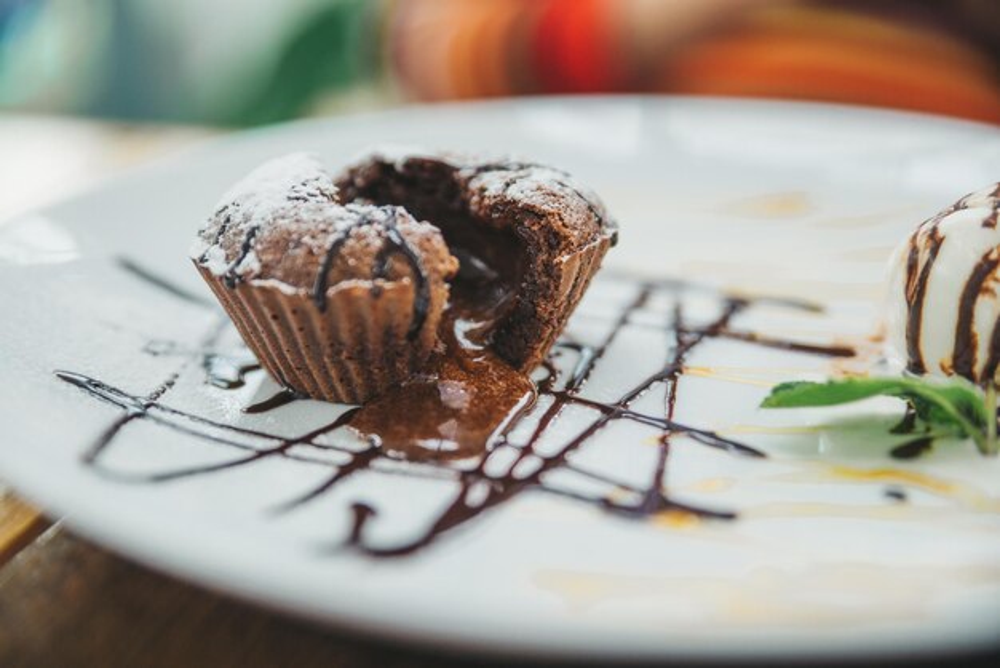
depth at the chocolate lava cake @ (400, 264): 25.3 cm
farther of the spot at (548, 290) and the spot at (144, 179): The spot at (144, 179)
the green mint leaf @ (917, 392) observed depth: 24.9 cm
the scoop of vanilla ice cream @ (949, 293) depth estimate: 27.6 cm
